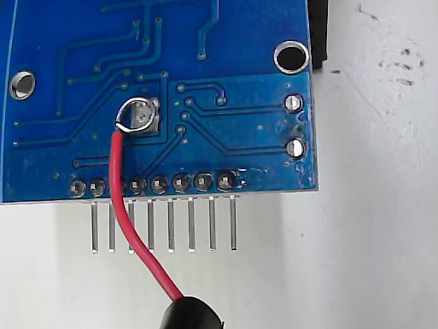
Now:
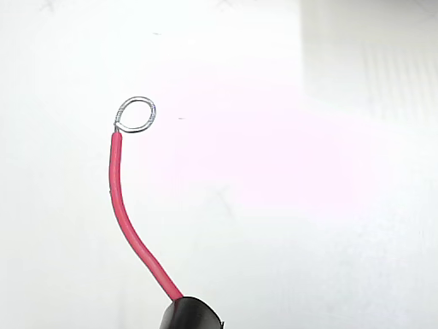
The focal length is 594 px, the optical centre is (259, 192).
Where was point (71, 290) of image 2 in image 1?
out of view
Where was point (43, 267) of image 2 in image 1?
out of view
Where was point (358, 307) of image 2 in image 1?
out of view
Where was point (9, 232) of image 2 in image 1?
out of view
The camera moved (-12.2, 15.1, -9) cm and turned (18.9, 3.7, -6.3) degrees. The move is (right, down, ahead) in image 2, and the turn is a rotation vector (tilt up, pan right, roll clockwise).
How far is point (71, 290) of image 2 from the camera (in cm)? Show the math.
Match in image 1: out of view, so can't triangulate
Depth by eye ≈ 34.3 cm
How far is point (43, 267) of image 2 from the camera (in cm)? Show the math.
Match in image 1: out of view, so can't triangulate
Depth by eye ≈ 34.9 cm
